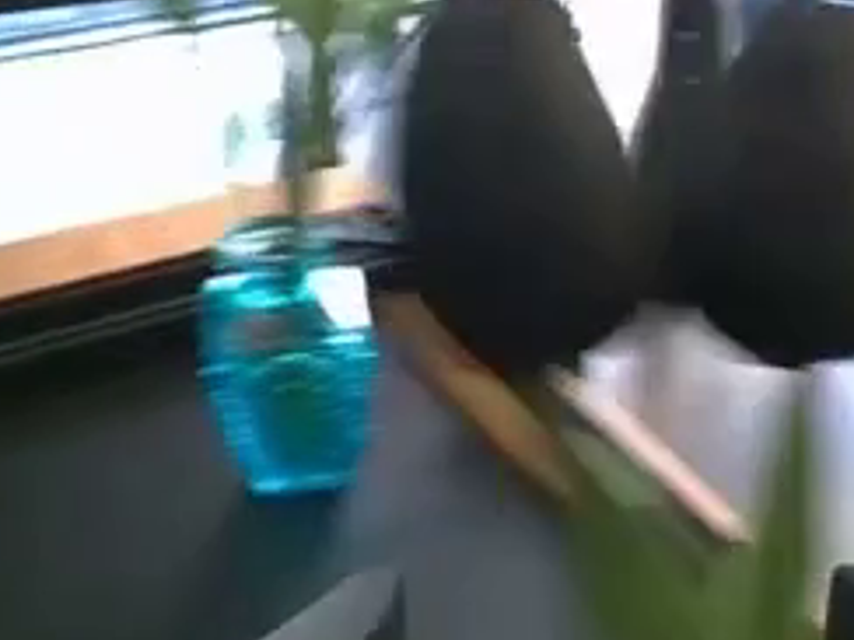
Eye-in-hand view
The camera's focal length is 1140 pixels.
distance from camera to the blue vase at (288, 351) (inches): 19.8
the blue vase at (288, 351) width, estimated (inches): 3.1
